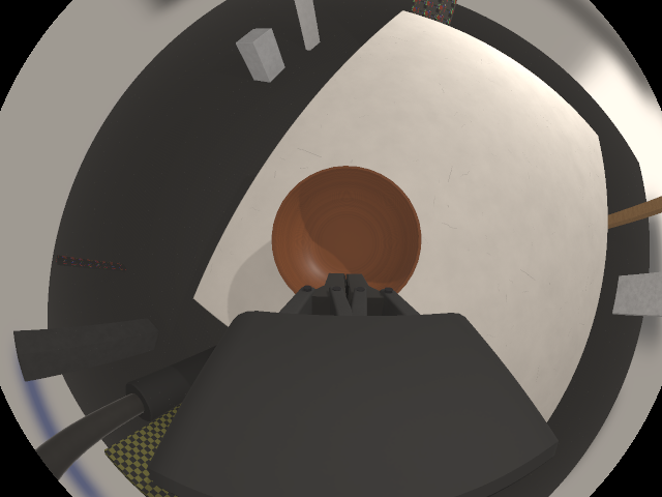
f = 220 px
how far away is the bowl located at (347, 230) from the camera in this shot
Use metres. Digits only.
0.266
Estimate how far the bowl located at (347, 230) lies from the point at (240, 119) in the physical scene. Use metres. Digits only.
1.671
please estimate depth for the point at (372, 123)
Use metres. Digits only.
0.287
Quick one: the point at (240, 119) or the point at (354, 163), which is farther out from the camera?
point at (240, 119)
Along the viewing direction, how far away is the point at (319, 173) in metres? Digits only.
0.229
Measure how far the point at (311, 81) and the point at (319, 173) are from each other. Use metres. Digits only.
1.722
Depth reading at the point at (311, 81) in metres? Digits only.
1.415
